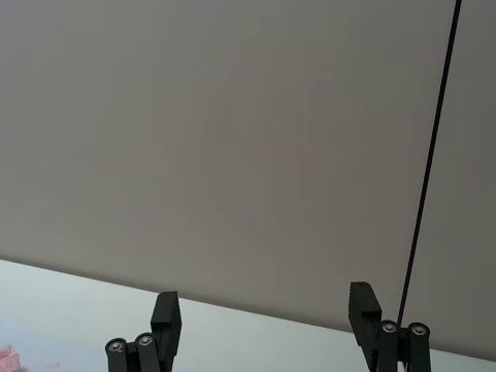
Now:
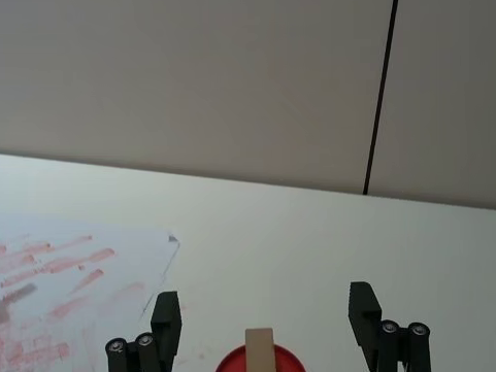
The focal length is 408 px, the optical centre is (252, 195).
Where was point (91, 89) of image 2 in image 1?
[136, 219]
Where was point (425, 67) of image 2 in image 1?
[456, 229]
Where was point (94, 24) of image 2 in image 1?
[149, 166]
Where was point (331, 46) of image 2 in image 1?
[367, 204]
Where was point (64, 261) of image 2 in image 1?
out of view
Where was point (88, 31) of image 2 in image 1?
[142, 171]
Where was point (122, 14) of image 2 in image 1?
[175, 161]
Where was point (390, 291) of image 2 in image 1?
out of view
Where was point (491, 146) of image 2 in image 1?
out of view
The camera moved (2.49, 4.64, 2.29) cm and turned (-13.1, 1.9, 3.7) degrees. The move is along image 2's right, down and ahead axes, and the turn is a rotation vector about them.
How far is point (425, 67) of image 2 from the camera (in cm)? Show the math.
Same point in image 1: (456, 229)
Lens distortion: small
Without the rotation = (456, 229) rotated by (13.1, -1.9, -3.7) degrees = (440, 123)
Disparity in y = 123 - 67 = 56 px
Pixels from centre = 123 - 195 = -72 px
Depth = (focal length * move down - pixels from centre * move ahead) / disparity = (408 * 4.64 - (-72) * 2.29) / 56 = (1893.12 - (-164.88)) / 56 = 2058 / 56 = 36.8 cm
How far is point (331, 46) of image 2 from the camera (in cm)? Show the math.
Same point in image 1: (367, 204)
Lens distortion: small
Without the rotation = (367, 204) rotated by (13.1, -1.9, -3.7) degrees = (352, 103)
Disparity in y = 103 - 46 = 57 px
Pixels from centre = 103 - 195 = -92 px
Depth = (focal length * move down - pixels from centre * move ahead) / disparity = (408 * 4.64 - (-92) * 2.29) / 57 = (1893.12 - (-210.68)) / 57 = 2103.8 / 57 = 36.9 cm
